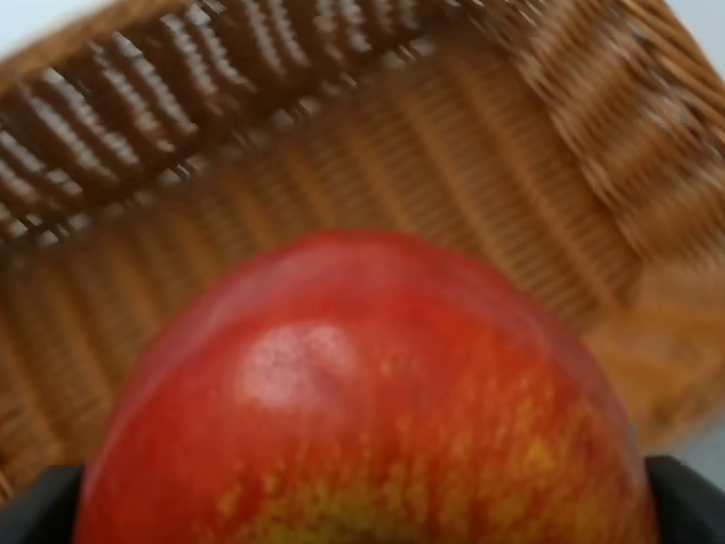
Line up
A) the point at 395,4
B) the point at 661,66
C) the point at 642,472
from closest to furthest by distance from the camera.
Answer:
the point at 642,472 → the point at 661,66 → the point at 395,4

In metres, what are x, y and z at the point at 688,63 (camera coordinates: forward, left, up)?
(0.250, -0.098, 0.063)

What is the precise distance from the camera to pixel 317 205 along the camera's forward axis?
30.8cm

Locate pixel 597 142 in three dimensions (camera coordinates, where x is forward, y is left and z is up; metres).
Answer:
(0.305, -0.086, 0.048)

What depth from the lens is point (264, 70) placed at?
291mm

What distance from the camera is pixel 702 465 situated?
308mm

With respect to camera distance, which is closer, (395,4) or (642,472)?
(642,472)

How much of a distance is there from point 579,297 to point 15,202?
0.205 m

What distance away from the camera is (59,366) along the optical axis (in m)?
0.294

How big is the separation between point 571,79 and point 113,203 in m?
0.175

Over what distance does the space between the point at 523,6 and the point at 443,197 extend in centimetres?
7.4

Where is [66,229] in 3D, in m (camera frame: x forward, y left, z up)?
(0.302, 0.110, 0.016)

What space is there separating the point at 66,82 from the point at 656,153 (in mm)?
193

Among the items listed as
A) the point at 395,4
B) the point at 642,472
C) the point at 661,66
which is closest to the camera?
the point at 642,472

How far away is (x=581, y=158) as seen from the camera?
314 millimetres

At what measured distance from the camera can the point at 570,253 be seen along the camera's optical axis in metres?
0.309

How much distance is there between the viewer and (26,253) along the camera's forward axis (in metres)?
0.300

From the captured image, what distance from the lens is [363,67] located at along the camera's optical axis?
0.318 m

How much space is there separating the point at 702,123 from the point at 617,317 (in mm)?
80

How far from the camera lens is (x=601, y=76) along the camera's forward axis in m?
0.284

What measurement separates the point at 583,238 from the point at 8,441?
222 mm

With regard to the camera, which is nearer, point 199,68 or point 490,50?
point 199,68
